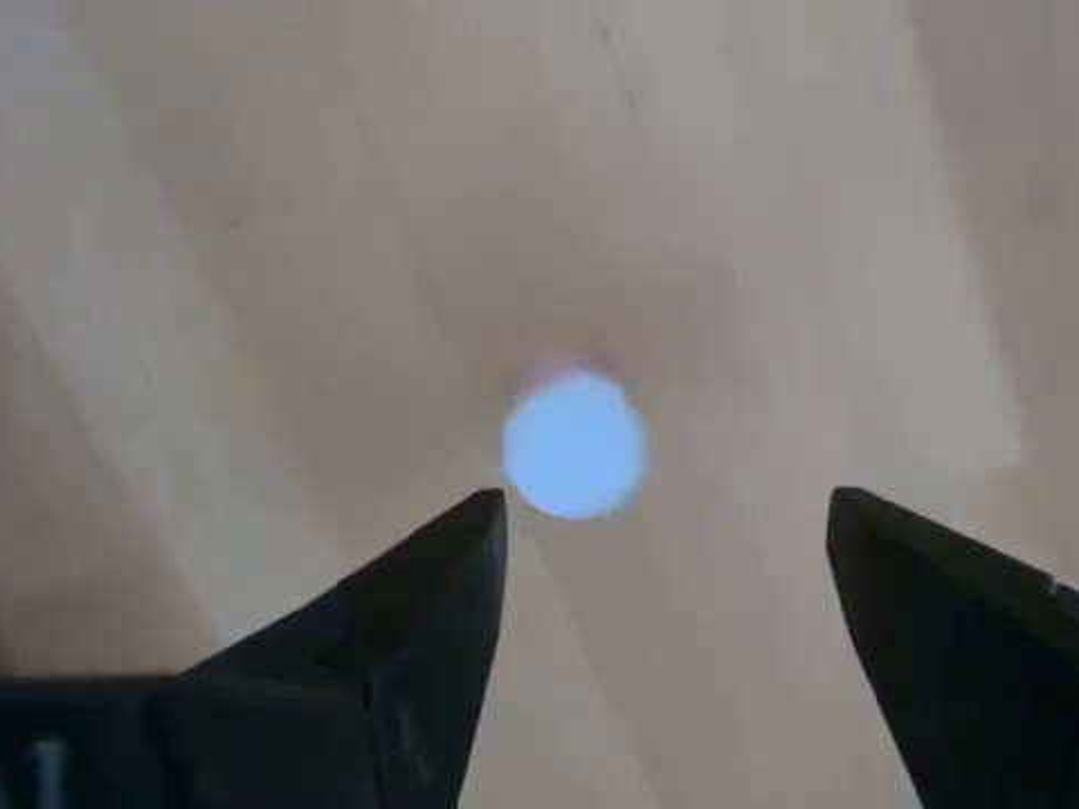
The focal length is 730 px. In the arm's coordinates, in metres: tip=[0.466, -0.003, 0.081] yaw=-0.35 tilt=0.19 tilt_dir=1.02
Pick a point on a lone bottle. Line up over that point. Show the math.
Lone bottle: at (576, 448)
Spot straight below the gripper: (643, 474)
Offset right in the picture ≈ -0.012 m
Offset up in the picture ≈ 0.006 m
Picture right, in the arm's axes = (cos(yaw), sin(yaw)) = (cos(-0.35), sin(-0.35)) = (0.939, -0.343)
Picture up, in the arm's axes = (-sin(yaw), cos(yaw)) = (0.343, 0.939)
Move = offset right · picture right + offset up · picture up = -0.012 · (0.939, -0.343) + 0.006 · (0.343, 0.939) = (-0.009, 0.010) m
New position = tip + move = (0.466, -0.003) + (-0.009, 0.010) = (0.457, 0.007) m
Length of the move = √((-0.009)² + 0.010²) = 0.013 m
Lined up before the move (within 0.02 m)? 0.013 < 0.02, so yes
